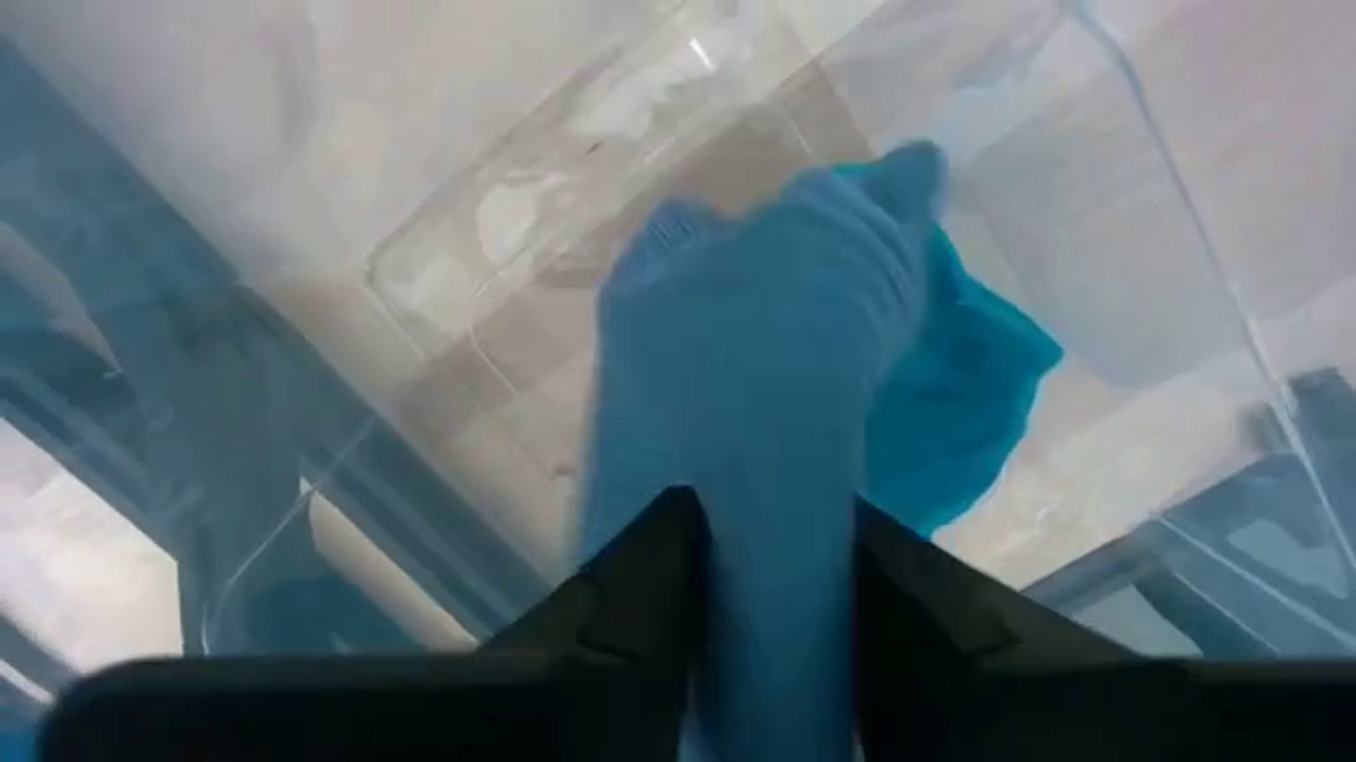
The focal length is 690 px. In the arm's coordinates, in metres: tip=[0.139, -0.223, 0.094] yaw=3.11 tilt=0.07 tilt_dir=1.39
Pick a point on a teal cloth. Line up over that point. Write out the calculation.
Teal cloth: pixel (954, 403)
Spot straight below the gripper: (747, 508)
Gap right in the picture ~ 0.064 m
Gap up in the picture ~ -0.019 m, after correcting for the viewing angle (in raw pixels, the point is above the landing spot)
Picture right, in the arm's axes = (cos(yaw), sin(yaw)) = (cos(3.11), sin(3.11)) = (-1.000, 0.032)
Picture up, in the arm's axes = (-sin(yaw), cos(yaw)) = (-0.032, -1.000)
Move = gap right * picture right + gap up * picture up = 0.064 * (-1.000, 0.032) + (-0.019) * (-0.032, -1.000) = (-0.063, 0.021) m
New position = tip + move = (0.139, -0.223) + (-0.063, 0.021) = (0.076, -0.202) m
Distance to move = sqrt((-0.063)**2 + 0.021**2) = 0.066 m
Lined up already (within 0.02 m)? 0.066 >= 0.02, so no
